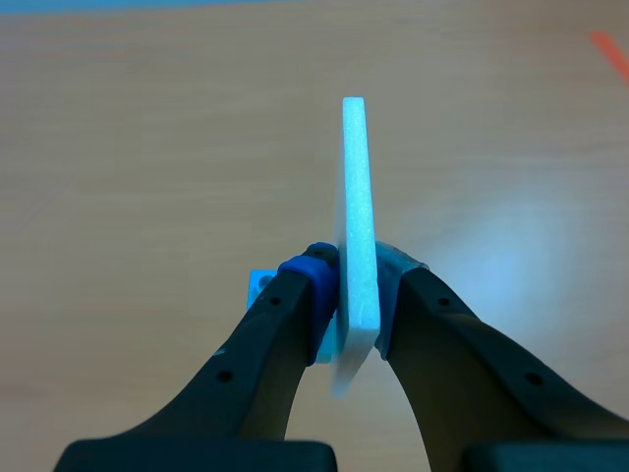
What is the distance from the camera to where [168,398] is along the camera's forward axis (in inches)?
8.29

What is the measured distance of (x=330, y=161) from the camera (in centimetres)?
29.8

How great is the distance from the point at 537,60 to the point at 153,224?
14.46 inches

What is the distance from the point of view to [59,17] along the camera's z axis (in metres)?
0.413

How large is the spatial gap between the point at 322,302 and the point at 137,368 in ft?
0.539

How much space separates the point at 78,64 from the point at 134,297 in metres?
0.270

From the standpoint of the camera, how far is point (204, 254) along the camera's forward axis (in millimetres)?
258

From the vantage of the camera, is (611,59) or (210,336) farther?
(611,59)

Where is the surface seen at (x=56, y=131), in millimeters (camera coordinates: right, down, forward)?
(-221, -95, 323)

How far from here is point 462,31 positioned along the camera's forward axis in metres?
0.382

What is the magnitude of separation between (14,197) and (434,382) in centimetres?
33.1

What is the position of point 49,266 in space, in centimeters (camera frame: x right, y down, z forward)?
(-18.0, 1.6, 25.6)

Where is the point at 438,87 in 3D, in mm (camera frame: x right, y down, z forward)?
(107, -139, 340)

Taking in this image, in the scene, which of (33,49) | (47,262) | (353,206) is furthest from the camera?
(33,49)

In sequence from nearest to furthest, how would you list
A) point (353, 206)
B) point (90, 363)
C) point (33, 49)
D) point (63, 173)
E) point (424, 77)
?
point (353, 206) < point (90, 363) < point (63, 173) < point (424, 77) < point (33, 49)

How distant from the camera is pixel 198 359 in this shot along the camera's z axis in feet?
0.727

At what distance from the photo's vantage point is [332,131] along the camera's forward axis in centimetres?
31.5

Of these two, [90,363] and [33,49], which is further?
[33,49]

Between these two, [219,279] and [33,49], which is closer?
[219,279]

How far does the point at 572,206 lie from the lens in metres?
0.272

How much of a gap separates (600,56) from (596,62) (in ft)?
0.035

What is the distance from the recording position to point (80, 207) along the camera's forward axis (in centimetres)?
28.1

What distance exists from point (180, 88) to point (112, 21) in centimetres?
14.8
